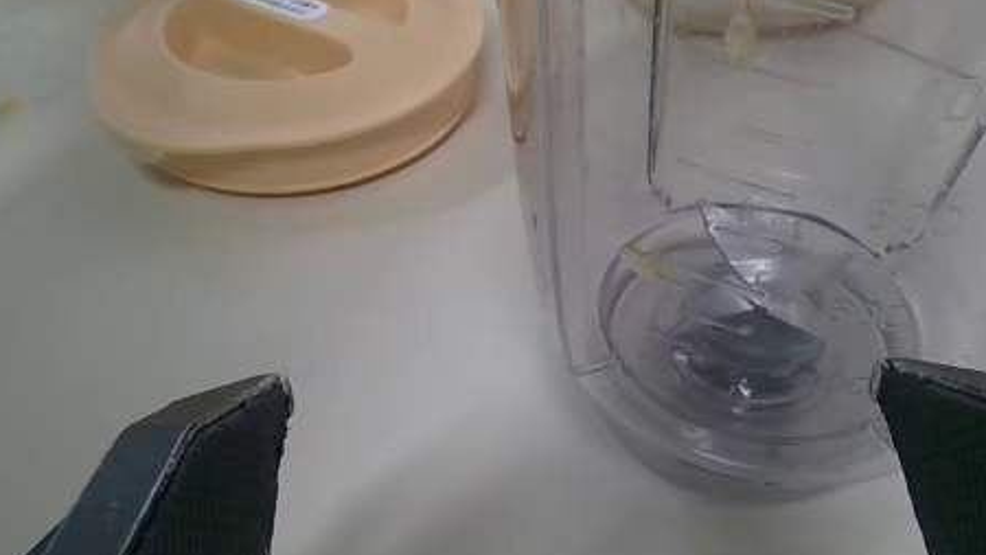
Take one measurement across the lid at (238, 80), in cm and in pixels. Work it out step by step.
Actual size ≈ 12.3 cm
Edges: (95, 104), (480, 40)
Apparent size = sqrt((480 - 95)^2 + (104 - 40)^2) = 390 px
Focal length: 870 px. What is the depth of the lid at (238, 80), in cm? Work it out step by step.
Depth = focal length * actual size / apparent size = 870 * 12.3 / 390 = 27.4 cm
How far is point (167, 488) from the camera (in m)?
0.070
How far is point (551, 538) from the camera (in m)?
0.178
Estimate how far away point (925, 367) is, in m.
0.096
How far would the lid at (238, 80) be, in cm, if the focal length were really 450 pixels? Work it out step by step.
Depth = focal length * actual size / apparent size = 450 * 12.3 / 390 = 14.2 cm
